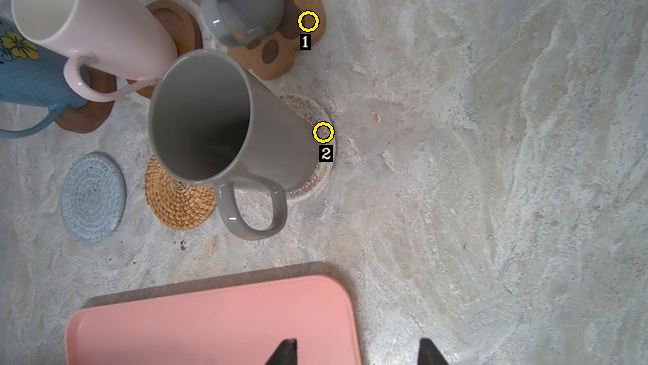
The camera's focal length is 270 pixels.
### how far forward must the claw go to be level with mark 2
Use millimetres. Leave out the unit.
210

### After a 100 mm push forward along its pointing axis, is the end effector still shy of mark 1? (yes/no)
yes

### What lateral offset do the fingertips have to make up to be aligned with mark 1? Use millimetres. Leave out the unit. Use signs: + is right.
-39

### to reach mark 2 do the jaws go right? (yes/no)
no

